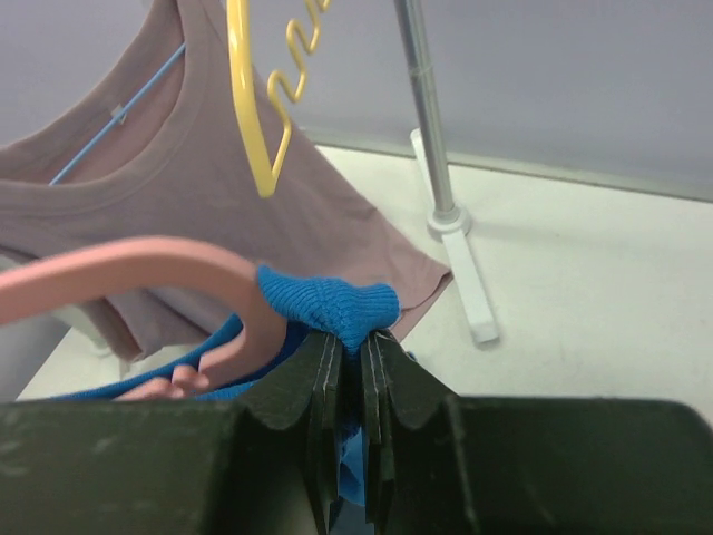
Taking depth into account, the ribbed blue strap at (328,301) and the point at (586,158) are 61.9 cm apart.
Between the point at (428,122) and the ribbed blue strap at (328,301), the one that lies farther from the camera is the point at (428,122).
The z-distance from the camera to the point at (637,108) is 52.6 cm.
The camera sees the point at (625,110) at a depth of 53.4 cm.
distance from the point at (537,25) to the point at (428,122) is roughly 18.4 cm
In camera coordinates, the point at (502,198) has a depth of 62.5 cm.
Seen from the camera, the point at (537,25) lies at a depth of 49.3 cm.
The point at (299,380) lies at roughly 8.9 cm from the camera.
